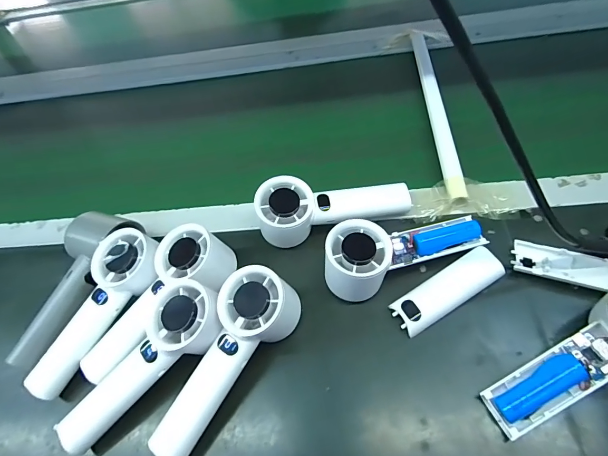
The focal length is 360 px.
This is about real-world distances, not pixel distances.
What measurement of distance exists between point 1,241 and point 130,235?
248 millimetres

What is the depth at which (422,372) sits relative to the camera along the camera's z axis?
0.302 metres

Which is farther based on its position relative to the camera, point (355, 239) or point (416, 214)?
point (416, 214)

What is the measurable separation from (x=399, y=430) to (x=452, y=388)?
0.054 meters

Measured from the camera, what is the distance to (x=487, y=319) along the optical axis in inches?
12.21

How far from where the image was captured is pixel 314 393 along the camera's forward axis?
0.317 meters

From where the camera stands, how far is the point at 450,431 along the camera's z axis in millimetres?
277

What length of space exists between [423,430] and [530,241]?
0.646 ft

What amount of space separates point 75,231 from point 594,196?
0.539 meters

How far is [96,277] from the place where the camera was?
353 millimetres

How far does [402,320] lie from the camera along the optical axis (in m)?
0.316

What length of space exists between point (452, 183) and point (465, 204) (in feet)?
0.086

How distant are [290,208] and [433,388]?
0.199 m

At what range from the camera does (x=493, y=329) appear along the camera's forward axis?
306mm

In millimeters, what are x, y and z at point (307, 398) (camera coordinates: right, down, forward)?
(5, 144, 315)

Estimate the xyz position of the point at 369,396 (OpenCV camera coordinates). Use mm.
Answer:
(57, 141, 308)

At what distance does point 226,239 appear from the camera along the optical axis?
39.8cm

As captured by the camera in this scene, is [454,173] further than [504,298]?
Yes

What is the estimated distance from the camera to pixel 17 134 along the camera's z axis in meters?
0.856

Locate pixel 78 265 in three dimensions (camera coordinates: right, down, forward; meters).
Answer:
(-0.225, 0.037, 0.380)

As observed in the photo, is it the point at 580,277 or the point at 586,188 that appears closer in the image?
the point at 580,277
